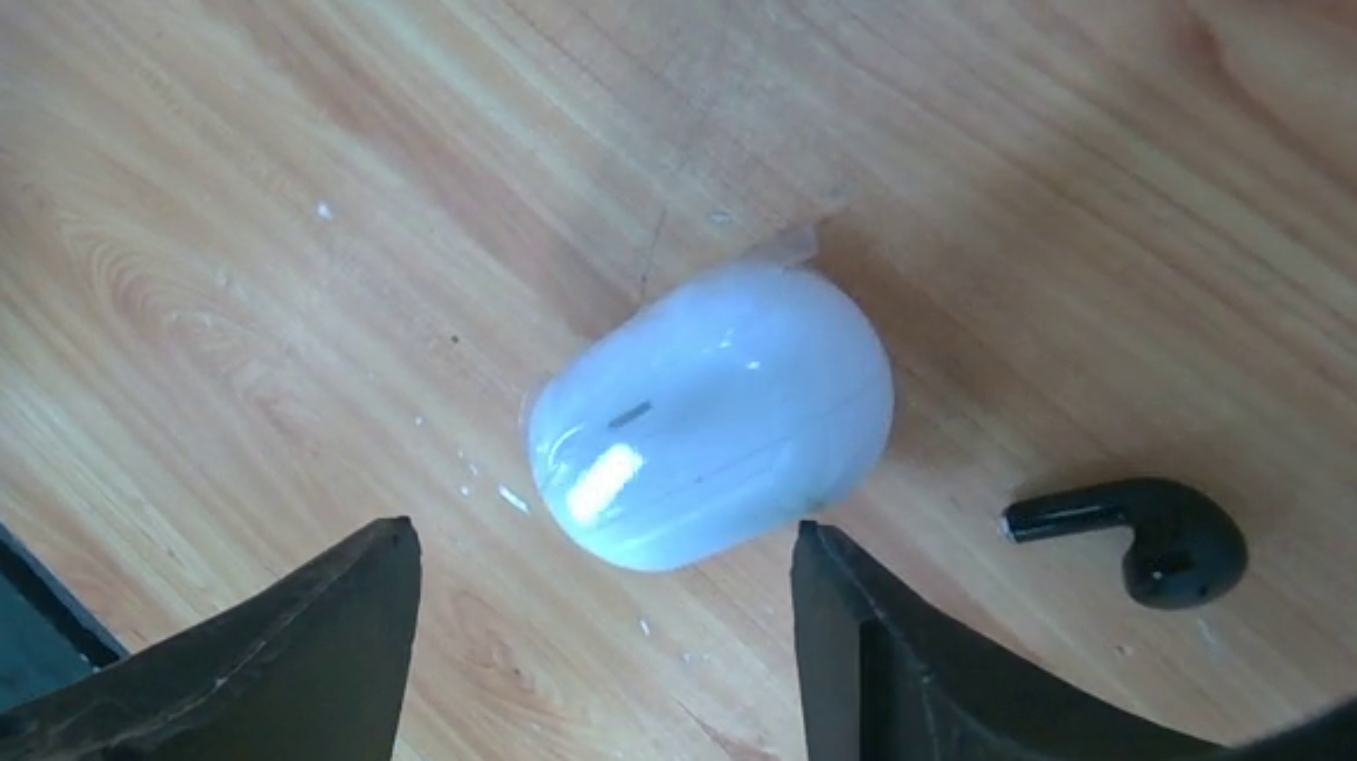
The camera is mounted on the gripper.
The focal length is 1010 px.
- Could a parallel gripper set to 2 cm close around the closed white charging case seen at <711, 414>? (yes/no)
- No.
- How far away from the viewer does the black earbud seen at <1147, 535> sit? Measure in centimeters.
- 13.7 cm.
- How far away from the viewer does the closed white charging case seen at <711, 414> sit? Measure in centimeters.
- 14.3 cm.
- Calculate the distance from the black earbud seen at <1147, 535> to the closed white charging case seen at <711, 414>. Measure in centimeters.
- 6.2 cm.
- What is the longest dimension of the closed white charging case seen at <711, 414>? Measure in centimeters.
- 5.9 cm.
